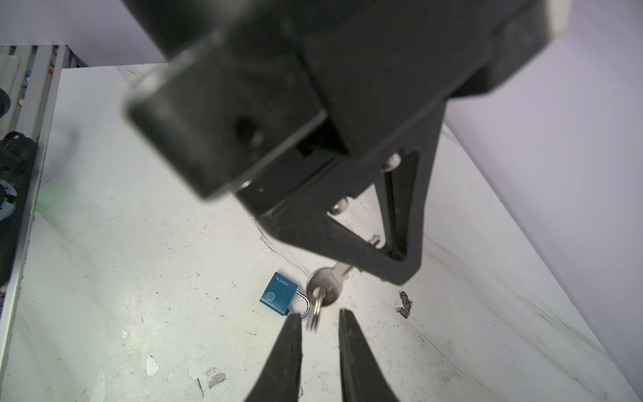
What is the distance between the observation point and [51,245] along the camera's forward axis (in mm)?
276

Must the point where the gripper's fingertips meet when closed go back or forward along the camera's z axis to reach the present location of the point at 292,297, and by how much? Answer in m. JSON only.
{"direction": "forward", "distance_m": 0.188}

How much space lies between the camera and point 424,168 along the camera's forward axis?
0.252 feet

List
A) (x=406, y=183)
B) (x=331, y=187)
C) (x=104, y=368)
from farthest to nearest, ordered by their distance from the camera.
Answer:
1. (x=104, y=368)
2. (x=406, y=183)
3. (x=331, y=187)

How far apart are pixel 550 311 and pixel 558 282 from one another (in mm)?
67

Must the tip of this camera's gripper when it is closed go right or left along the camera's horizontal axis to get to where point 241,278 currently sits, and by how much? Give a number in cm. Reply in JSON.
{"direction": "left", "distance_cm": 9.9}

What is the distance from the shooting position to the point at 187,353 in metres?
0.251

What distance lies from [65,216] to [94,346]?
162 mm

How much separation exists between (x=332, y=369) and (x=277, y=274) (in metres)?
0.121

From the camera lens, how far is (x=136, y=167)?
0.339m

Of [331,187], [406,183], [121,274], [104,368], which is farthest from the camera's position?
[121,274]

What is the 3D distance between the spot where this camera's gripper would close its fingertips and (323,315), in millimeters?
219

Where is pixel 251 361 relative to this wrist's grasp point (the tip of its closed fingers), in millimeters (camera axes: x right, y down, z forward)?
(-75, 128, 163)

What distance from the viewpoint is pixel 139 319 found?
10.14 inches

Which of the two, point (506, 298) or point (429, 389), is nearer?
point (429, 389)

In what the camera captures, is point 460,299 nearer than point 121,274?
No

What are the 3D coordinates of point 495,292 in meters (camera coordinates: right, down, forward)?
(0.272, 0.141, 0.344)

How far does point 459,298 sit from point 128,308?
0.434 m

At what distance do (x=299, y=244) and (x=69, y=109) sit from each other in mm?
518

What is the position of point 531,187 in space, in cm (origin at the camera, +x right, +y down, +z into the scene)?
(38.2, -1.2, 40.1)

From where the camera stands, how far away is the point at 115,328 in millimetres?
250

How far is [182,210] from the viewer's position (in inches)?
12.64

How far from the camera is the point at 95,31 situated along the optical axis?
418 millimetres

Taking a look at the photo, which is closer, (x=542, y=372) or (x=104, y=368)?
(x=104, y=368)

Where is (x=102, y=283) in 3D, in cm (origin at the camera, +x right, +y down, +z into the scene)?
(-25.5, 9.9, 26.7)

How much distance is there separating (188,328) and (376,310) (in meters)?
0.234

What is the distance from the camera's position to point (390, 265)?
9.6cm
